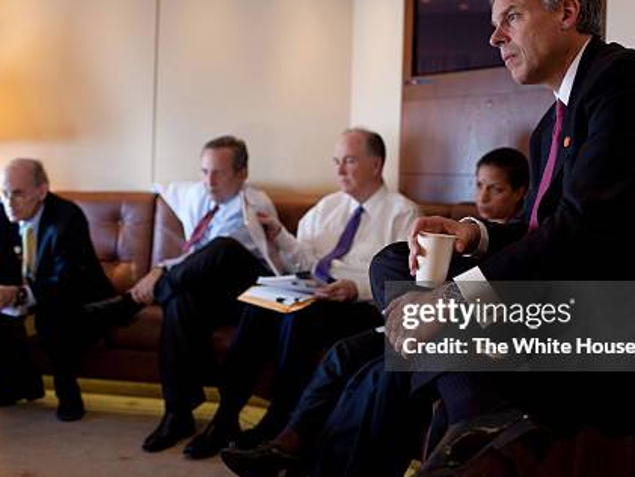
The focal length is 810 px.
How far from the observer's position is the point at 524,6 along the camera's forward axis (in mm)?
1735

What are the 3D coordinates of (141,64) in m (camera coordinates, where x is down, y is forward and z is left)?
(-0.96, 4.43, 0.97)

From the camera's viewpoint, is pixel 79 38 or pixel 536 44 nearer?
pixel 536 44

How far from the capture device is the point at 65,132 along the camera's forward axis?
4479 mm

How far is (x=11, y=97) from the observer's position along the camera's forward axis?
14.7 feet

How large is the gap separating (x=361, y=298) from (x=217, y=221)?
0.78 m

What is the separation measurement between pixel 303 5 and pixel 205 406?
2.15 m

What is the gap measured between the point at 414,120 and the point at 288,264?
1116 millimetres

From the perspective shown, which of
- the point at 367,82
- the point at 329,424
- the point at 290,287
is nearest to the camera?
the point at 329,424

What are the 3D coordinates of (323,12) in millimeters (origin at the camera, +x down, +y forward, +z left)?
(-1195, 4281, -32)

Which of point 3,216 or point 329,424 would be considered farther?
point 3,216

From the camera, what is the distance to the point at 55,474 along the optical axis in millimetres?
2659

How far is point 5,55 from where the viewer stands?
4.49 meters

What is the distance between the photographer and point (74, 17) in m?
4.45

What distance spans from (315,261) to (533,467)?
1918mm

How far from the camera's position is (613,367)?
1537mm

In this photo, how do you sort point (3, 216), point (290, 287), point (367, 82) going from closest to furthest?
point (290, 287) → point (3, 216) → point (367, 82)

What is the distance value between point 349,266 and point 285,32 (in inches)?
66.2

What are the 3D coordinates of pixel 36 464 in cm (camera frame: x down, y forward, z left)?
(76, 275, 95)

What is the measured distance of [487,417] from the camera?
1492 millimetres

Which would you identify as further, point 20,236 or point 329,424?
point 20,236

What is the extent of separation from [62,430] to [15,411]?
14.7 inches

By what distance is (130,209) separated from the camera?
3920mm
